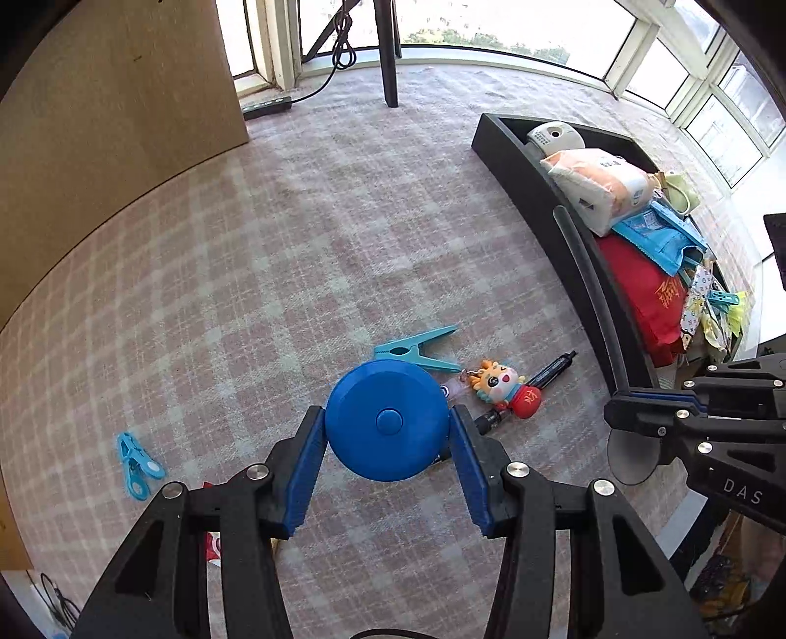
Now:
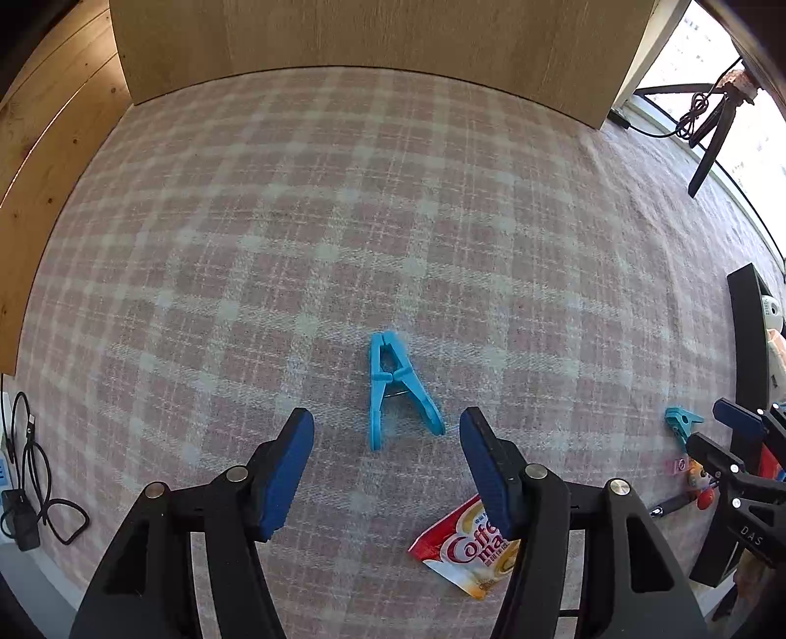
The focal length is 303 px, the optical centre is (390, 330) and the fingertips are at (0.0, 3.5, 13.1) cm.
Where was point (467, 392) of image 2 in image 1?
[170, 444]
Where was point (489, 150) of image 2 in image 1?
[148, 258]
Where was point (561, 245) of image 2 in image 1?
[197, 296]
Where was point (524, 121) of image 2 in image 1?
[175, 201]
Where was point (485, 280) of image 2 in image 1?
[154, 367]
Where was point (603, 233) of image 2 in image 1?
[238, 250]
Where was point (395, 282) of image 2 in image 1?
[121, 400]
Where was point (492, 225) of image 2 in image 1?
[151, 322]
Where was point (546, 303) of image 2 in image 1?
[193, 354]
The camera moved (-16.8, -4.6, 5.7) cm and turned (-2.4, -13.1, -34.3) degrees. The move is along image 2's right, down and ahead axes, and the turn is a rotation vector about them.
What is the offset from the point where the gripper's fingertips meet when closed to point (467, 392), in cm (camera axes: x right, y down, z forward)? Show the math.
Match in image 1: (170, 444)
Lens distortion: too large to triangulate
Depth by eye ≈ 13.8 cm
Right of the camera ≈ 3.7 cm
Down from the camera ≈ 2.9 cm
From the fingertips = (right, down, depth) − fingertips = (3.7, 2.9, 13.8) − (0.0, 3.5, 13.1) = (3.7, -0.6, 0.7) cm
Is that point where the fingertips would close? maybe
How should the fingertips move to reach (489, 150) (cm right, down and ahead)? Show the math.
Match in image 1: (148, 258)
Lens distortion: too large to triangulate
Depth by eye ≈ 18.2 cm
Right of the camera ≈ 7.1 cm
Down from the camera ≈ -13.0 cm
From the fingertips = (right, down, depth) − fingertips = (7.1, -13.0, 18.2) − (0.0, 3.5, 13.1) = (7.1, -16.5, 5.1) cm
Is that point where the fingertips would close? no
